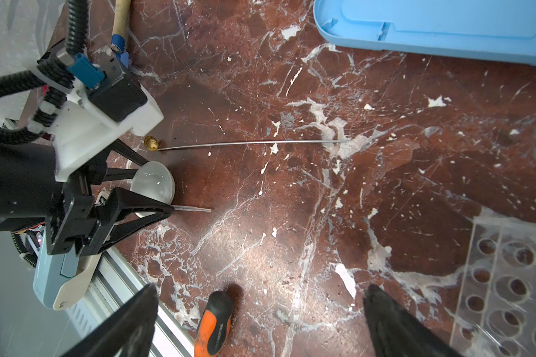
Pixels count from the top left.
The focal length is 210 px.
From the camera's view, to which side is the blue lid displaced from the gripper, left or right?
Right.
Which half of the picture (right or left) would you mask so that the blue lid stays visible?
Left.
